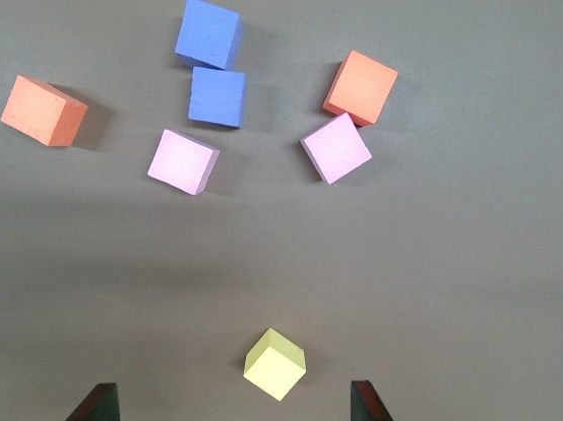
Robot, how far forward along the tool axis is the pink block near (336, 151) from your fingertips (cm)? -> About 31.2 centimeters along the axis.
From where this photo was taken, how far away is the blue block near (216, 100) (cm)? -> Roughly 45.2 centimeters from the viewpoint.
you're the gripper. is the orange block near (46, 114) less than 30 centimeters from your fingertips? Write 1 for yes and 0 for no. -> 0
The pink block near (336, 151), relative to the gripper: left side or right side? -> Right.
What's the lateral misalignment of the blue block near (216, 100) relative to the jaws (cm)? -> It comes to 3.8 centimeters left.
